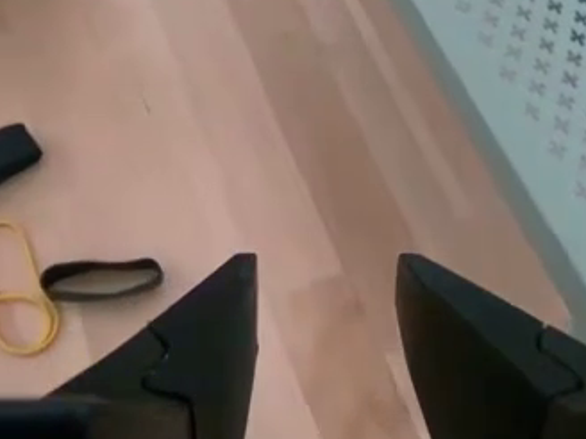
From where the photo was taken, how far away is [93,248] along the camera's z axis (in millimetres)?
307

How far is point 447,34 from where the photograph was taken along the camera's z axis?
206 millimetres

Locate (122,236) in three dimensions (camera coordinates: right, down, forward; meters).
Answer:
(-0.092, 0.009, 0.312)

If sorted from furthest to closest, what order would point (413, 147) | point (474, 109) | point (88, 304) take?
point (413, 147), point (88, 304), point (474, 109)

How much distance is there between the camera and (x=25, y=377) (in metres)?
0.277

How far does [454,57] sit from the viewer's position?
0.202 meters

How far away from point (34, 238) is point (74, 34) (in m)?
0.137

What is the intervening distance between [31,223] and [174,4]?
0.175 m

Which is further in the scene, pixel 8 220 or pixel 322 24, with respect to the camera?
pixel 322 24

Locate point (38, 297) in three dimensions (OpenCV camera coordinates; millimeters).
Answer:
(-128, 39, 292)

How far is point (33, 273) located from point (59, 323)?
1.19 inches

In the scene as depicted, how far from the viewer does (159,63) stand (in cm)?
35.9

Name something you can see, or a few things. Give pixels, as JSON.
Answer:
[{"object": "dark band", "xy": [100, 277]}]

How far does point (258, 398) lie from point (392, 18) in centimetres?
27.4

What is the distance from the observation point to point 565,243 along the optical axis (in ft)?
0.591

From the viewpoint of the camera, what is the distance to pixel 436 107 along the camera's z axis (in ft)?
1.263

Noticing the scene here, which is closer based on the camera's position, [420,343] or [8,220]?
[420,343]

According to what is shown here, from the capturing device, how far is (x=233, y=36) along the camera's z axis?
37.8 centimetres
